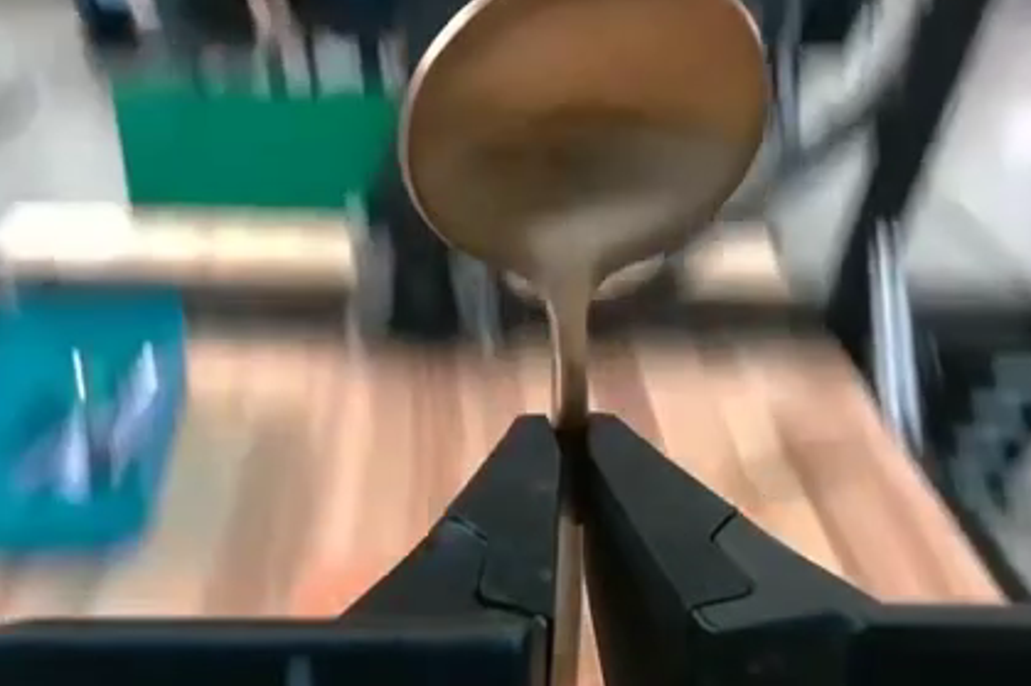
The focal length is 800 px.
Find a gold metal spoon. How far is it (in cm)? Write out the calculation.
Position in the image: (589, 114)
Edges: (411, 91), (677, 246)
Span in the image = sqrt((677 - 411)^2 + (246 - 91)^2) = 308 px
Real span: about 3.9 cm
Distance from the camera = focal length * real span / span in the image = 800 * 3.9 / 308 = 10.1 cm
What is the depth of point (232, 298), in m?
0.678
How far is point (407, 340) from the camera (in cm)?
66.6
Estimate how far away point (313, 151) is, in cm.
158.0
